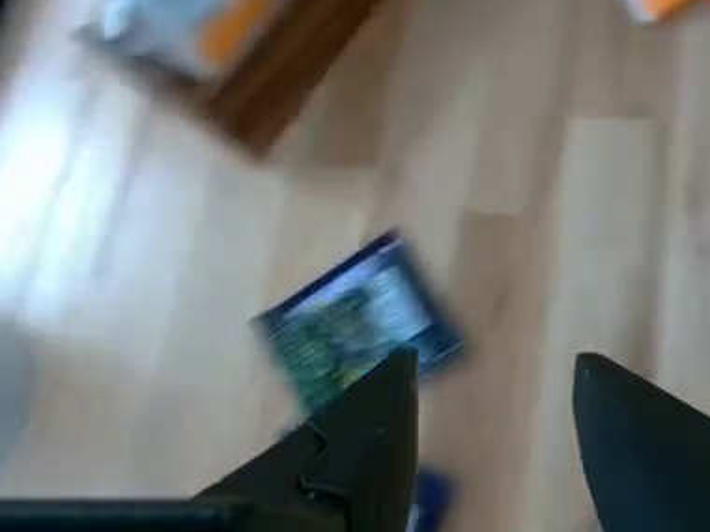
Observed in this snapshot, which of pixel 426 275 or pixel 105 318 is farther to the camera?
pixel 105 318

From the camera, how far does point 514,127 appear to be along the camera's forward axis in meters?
0.271

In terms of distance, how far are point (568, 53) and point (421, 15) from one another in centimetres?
8.1

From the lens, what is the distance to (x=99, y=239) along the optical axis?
1.113 ft

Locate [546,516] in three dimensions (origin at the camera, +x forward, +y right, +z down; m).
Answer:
(0.215, 0.071, 0.093)

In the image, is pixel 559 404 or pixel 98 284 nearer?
pixel 559 404

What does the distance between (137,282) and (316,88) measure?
13.3cm

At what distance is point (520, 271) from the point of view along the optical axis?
24.8cm

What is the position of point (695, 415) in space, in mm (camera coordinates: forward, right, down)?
(74, 45, 20)

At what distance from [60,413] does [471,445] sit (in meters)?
0.200

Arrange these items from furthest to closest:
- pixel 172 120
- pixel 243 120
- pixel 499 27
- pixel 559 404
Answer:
pixel 172 120, pixel 243 120, pixel 499 27, pixel 559 404

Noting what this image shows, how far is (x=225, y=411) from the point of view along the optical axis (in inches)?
10.98

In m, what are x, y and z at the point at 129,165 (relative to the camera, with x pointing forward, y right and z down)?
(0.349, -0.119, -0.054)

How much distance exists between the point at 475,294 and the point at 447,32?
138 millimetres

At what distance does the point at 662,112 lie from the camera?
24.7cm

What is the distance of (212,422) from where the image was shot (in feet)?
0.916

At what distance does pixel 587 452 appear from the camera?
0.304 ft

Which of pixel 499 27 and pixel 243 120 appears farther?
pixel 243 120

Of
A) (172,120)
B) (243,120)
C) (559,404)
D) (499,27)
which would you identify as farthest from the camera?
(172,120)

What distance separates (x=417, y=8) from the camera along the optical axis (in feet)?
1.029

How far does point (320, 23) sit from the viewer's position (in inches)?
12.60

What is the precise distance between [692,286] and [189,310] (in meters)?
0.226
